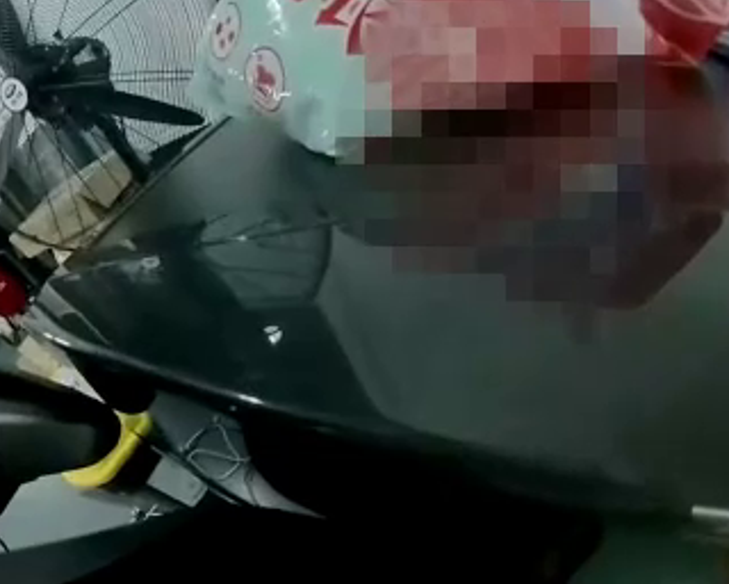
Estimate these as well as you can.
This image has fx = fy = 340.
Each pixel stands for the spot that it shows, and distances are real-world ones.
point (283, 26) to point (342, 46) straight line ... 2.5 cm
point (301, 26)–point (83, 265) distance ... 14.1 cm
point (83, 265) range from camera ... 13.0 cm
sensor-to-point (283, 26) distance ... 10.1 cm
